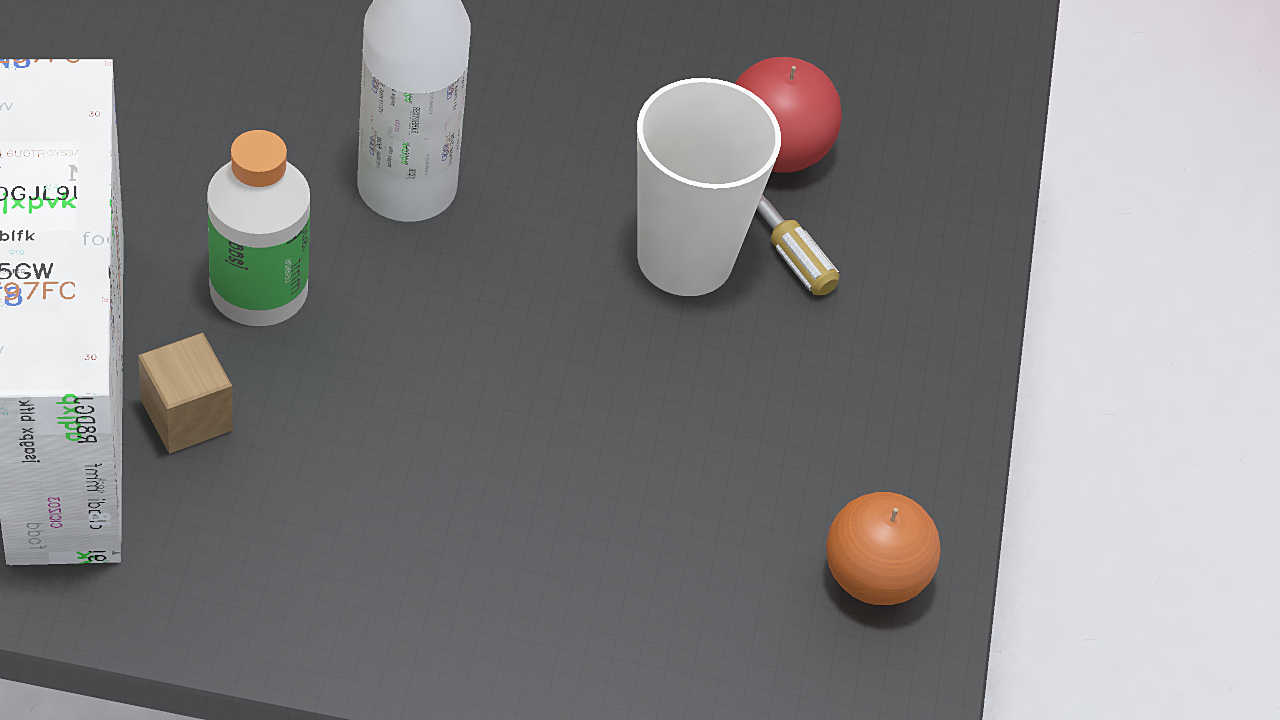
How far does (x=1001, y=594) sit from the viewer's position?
2310 mm

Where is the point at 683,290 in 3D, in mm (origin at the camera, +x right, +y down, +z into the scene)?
(26, -41, 1681)

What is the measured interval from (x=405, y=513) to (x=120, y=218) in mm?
239

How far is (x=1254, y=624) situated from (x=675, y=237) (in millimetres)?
881

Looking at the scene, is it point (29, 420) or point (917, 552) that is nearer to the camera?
point (29, 420)

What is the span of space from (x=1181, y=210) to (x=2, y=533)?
1.37 m

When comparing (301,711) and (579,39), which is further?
(579,39)

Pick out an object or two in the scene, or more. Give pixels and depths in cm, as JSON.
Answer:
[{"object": "screwdriver", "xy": [800, 251], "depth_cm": 169.1}, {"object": "block", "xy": [186, 392], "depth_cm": 155.2}]

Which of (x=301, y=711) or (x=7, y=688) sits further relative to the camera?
(x=7, y=688)

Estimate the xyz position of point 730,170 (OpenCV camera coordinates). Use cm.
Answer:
(5.3, -11.1, 167.5)

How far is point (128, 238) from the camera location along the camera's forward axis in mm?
1668

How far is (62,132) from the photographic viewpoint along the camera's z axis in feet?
4.95

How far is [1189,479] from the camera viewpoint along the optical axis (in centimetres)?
239.8

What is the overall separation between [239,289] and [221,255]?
2.5cm

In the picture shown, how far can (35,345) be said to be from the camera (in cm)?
142.5

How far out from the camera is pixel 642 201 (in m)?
1.64

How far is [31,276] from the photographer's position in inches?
57.09

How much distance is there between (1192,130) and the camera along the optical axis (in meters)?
2.63
